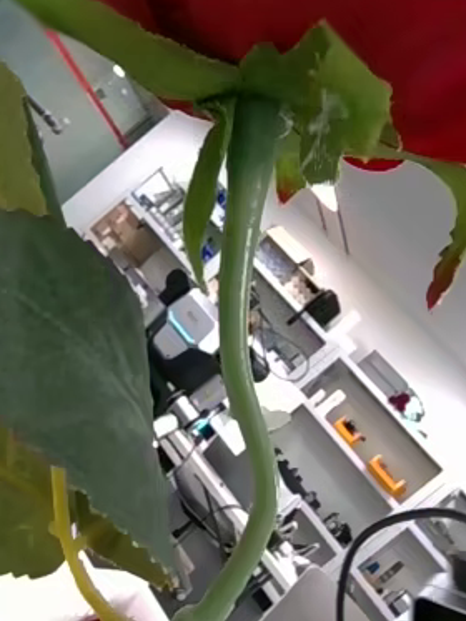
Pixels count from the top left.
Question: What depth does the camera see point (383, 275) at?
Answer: 6.31 m

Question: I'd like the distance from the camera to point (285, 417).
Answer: 3.13 m

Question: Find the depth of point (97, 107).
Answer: 7.57 m

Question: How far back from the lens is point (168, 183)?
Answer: 7.45 m

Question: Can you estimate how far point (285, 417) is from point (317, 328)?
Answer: 3.37 m

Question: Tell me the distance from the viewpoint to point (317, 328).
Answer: 6.43 m

